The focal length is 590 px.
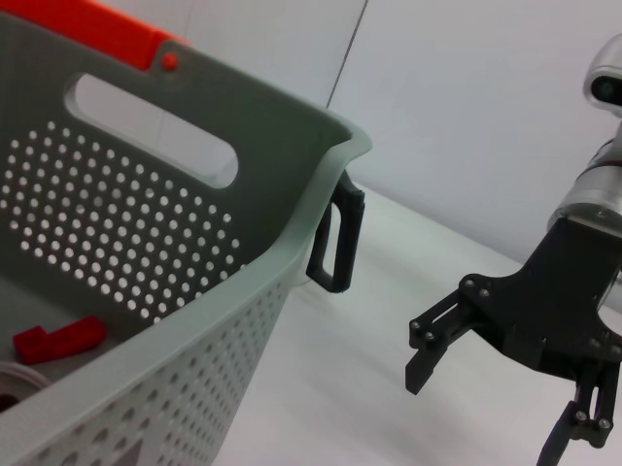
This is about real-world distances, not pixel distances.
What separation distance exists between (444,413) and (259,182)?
243 millimetres

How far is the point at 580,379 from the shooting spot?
334mm

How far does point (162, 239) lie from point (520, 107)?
610mm

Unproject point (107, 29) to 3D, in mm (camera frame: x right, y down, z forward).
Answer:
(-106, -111, 323)

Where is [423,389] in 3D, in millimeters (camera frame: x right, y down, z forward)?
(92, 120, 458)

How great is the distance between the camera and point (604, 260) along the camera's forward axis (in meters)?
0.352

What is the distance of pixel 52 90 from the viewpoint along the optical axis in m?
0.342

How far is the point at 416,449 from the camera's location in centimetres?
39.3

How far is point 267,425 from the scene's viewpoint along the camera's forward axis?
14.31 inches

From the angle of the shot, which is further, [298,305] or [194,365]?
[298,305]

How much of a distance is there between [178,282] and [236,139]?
9.4cm

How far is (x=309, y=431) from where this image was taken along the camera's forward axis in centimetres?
37.2

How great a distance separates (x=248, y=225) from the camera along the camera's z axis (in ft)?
1.034

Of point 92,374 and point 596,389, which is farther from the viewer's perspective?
point 596,389

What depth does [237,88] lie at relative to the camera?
0.302 m

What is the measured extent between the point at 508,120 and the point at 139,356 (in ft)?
2.494

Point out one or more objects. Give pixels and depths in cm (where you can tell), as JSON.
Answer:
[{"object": "orange strip", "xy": [88, 19], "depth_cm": 32.5}, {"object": "black handle", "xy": [335, 238]}, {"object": "red block", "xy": [58, 340], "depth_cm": 34.6}]

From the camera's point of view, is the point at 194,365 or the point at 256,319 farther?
the point at 256,319
